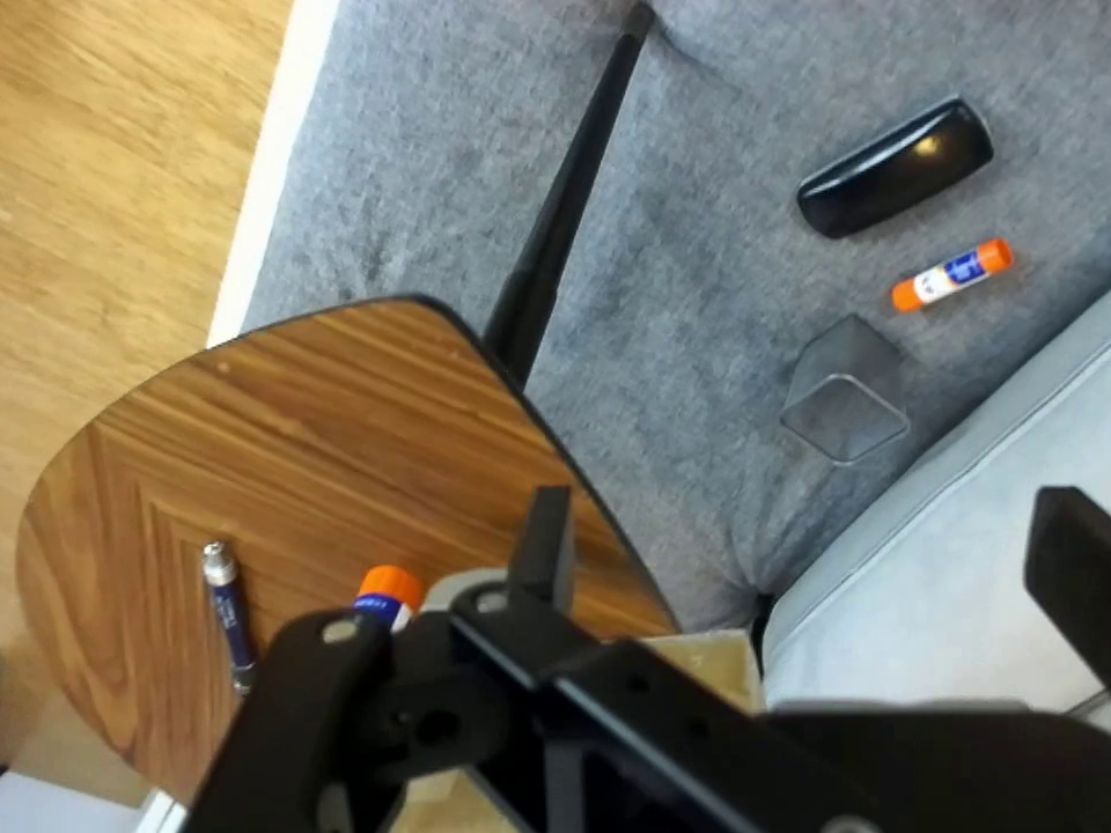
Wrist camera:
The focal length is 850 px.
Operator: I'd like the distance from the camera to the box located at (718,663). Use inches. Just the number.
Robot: 14.9
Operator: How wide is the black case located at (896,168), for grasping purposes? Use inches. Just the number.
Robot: 2.4
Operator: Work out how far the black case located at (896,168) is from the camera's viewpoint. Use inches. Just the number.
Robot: 26.7
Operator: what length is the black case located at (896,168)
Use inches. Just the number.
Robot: 6.1
